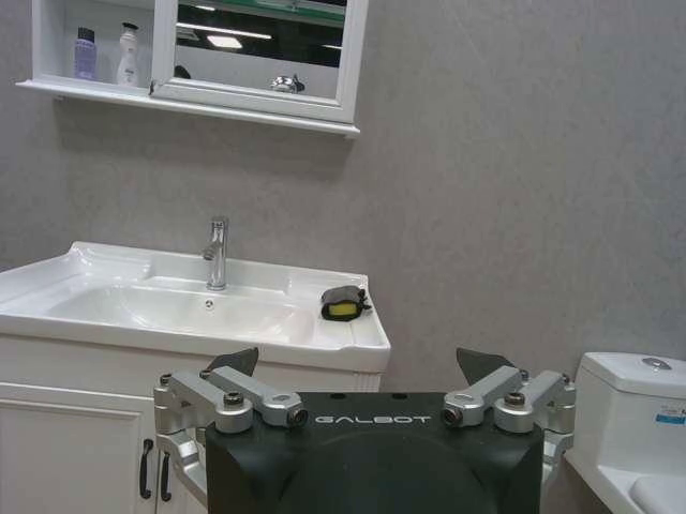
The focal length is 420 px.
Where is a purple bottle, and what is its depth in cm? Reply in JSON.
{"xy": [84, 48], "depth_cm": 86.7}
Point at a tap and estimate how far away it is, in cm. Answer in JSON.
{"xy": [215, 251], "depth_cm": 90.6}
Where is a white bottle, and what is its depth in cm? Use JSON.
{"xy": [127, 72], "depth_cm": 75.7}
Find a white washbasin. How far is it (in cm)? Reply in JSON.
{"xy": [99, 293], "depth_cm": 88.3}
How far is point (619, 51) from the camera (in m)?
0.88
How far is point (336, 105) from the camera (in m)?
0.80
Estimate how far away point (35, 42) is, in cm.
83.2
